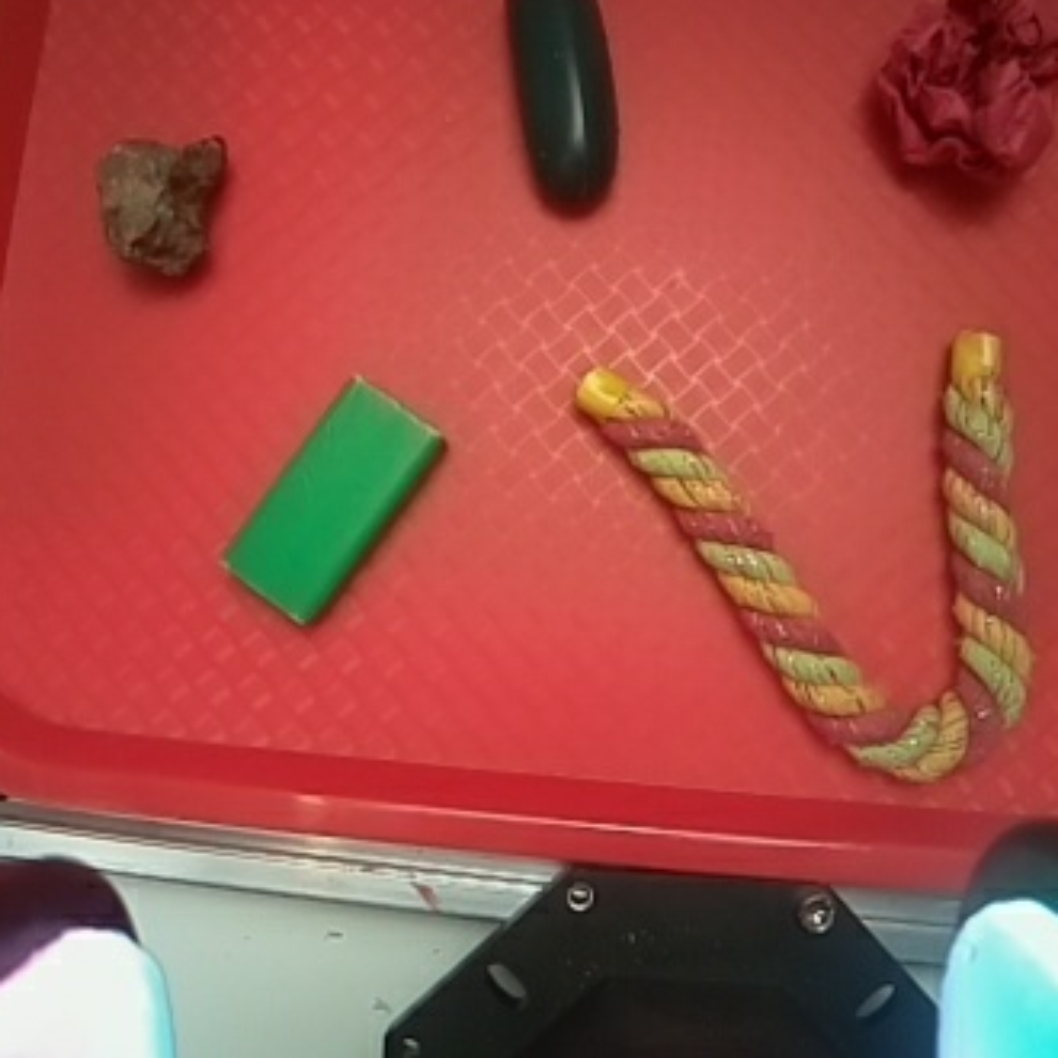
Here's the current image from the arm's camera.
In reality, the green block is 3.1 cm wide.
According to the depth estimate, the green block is 27.6 cm from the camera.
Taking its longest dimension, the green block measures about 6.0 cm.
